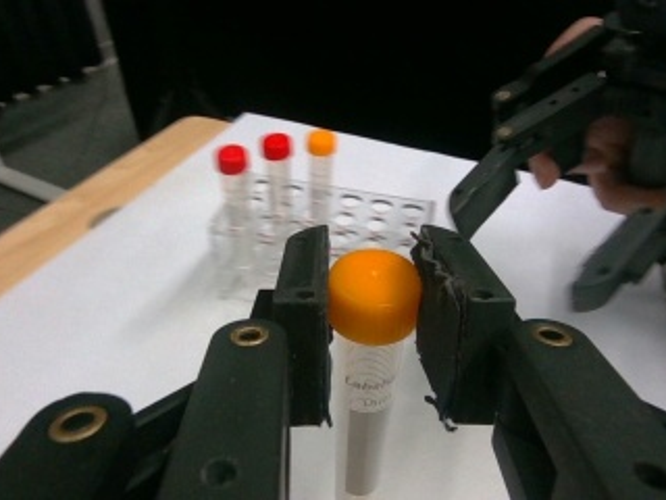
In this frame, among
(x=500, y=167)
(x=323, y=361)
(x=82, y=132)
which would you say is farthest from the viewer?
(x=82, y=132)

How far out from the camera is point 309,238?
0.10 metres

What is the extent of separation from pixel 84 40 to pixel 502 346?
274.4cm

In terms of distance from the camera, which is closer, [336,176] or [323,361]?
[323,361]

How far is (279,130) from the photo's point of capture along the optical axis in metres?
0.59

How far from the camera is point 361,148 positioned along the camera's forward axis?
1.823 ft

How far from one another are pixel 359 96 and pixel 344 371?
3.483 feet

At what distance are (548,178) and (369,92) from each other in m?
0.90

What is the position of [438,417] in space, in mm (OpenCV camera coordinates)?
(68, 108, 291)

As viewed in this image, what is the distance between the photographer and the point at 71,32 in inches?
85.59

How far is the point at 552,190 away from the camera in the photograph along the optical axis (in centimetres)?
49.8

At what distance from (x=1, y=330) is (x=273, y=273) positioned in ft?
0.68

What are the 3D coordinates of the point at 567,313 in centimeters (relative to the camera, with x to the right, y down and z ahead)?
(18.8, 5.1, 36.2)

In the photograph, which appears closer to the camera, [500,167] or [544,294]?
[500,167]

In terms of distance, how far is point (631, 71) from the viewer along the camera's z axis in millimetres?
187

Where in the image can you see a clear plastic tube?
[365,417]

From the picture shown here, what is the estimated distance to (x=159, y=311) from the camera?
351mm

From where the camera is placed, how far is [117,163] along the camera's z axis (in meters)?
0.55
